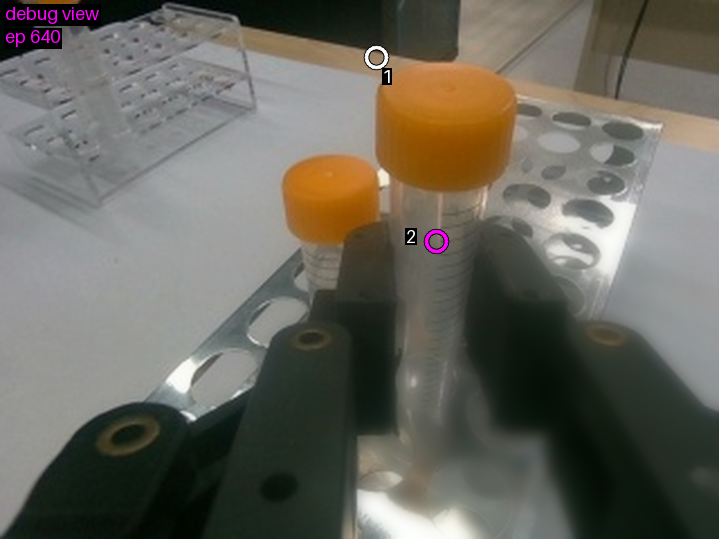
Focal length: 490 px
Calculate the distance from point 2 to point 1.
Close to 20.5 inches.

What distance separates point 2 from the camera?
Close to 3.1 inches.

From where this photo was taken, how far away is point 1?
It's roughly 21.5 inches from the lens.

